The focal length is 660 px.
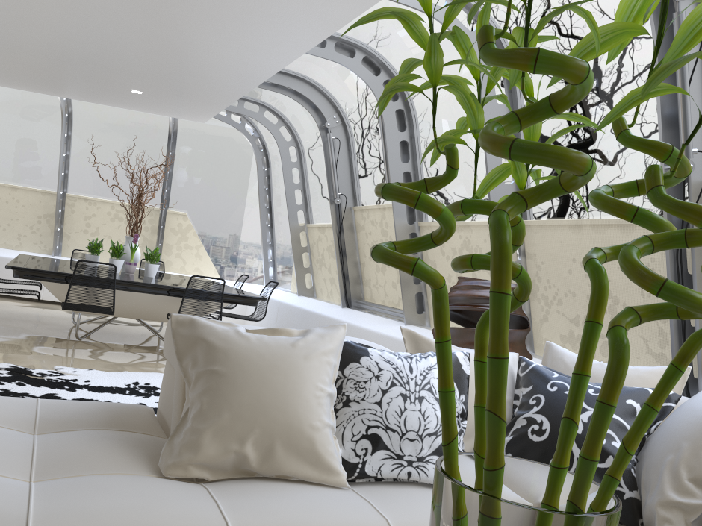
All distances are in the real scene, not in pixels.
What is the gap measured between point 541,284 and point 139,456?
3.60 meters

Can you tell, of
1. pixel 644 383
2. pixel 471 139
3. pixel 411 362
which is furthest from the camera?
pixel 471 139

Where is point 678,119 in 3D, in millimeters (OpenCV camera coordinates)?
(1693, -741, 3455)

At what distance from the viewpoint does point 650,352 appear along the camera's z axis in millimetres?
4116

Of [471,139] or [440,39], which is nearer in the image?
[440,39]

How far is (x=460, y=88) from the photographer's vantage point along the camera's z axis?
842mm

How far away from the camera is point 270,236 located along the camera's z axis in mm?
10895

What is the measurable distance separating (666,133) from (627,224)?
0.74 m

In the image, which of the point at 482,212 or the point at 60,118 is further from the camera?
the point at 60,118

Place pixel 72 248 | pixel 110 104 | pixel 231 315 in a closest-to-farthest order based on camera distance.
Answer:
pixel 231 315 < pixel 110 104 < pixel 72 248

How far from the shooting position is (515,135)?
502cm

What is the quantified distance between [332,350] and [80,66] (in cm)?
606

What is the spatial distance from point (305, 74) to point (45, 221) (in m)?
5.45

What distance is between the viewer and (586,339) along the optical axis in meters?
0.80

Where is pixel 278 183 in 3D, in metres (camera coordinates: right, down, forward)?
(-1.13, -1.23, 10.32)

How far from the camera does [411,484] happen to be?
7.00 feet

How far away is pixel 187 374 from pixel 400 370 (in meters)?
0.72

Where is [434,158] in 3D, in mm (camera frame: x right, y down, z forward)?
(122, -154, 977)

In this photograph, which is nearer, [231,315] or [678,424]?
[678,424]

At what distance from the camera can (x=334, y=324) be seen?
233 cm

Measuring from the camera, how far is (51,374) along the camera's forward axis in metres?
5.14

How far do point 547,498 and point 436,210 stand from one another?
37 cm

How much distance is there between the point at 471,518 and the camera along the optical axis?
67 cm
